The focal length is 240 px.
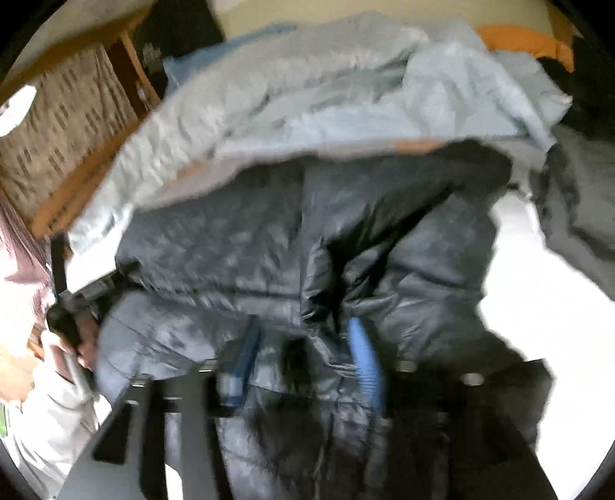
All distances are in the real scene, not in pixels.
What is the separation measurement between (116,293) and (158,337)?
0.458 feet

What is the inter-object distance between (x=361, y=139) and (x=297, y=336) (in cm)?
35.7

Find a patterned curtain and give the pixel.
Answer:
(65, 127)

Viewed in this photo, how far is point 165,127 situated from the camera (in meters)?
0.583

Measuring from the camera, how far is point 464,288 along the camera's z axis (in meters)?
0.145

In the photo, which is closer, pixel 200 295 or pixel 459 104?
pixel 200 295

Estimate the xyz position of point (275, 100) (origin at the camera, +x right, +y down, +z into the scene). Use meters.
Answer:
(-0.081, -0.401, 0.496)

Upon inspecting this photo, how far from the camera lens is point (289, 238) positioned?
23.8 cm

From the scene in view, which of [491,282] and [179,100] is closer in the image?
[491,282]

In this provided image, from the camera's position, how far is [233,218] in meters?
0.299

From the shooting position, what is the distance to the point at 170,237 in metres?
0.286

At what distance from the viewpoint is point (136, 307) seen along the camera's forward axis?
217mm

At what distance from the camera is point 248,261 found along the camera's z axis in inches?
9.39

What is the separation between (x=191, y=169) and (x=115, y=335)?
54.0cm

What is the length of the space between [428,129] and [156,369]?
0.490 meters

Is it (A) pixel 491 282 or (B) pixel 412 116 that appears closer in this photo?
(A) pixel 491 282

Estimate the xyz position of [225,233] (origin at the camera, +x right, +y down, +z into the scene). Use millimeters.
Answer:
(-102, -33, 284)

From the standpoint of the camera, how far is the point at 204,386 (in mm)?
65
